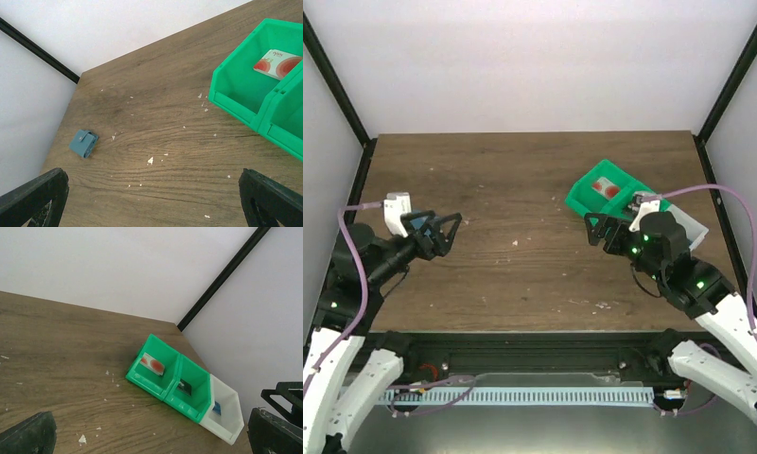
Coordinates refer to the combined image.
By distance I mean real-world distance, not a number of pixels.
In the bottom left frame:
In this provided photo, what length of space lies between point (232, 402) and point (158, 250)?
564 millimetres

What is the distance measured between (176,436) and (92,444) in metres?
0.226

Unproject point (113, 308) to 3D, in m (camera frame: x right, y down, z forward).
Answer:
(-0.145, -0.122, 0.802)

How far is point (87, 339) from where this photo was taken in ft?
2.011

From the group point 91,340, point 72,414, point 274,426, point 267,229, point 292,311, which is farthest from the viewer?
point 267,229

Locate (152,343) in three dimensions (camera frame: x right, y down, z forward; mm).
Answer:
(2, 11, 682)

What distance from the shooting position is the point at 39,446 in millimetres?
81

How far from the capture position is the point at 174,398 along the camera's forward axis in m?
0.562

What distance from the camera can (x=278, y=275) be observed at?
783 millimetres

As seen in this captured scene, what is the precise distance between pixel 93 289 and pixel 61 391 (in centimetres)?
37.9

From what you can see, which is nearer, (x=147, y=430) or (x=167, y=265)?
(x=147, y=430)

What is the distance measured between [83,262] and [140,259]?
0.186m

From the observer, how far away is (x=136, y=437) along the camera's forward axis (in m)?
0.464

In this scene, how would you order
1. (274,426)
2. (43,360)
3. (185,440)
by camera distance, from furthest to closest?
(185,440) > (43,360) > (274,426)

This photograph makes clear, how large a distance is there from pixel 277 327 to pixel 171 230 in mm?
512

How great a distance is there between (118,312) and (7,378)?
48.6 centimetres

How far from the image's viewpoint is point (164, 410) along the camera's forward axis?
57.6cm

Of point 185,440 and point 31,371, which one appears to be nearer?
point 31,371

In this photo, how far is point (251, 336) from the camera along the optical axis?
2.736 ft

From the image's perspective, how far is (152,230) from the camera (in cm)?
64.2

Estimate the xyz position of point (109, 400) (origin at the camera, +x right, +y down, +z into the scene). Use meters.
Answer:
(-0.101, 0.144, 0.497)

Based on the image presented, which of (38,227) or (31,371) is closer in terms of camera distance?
(31,371)

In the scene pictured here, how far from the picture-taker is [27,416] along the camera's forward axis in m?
0.370
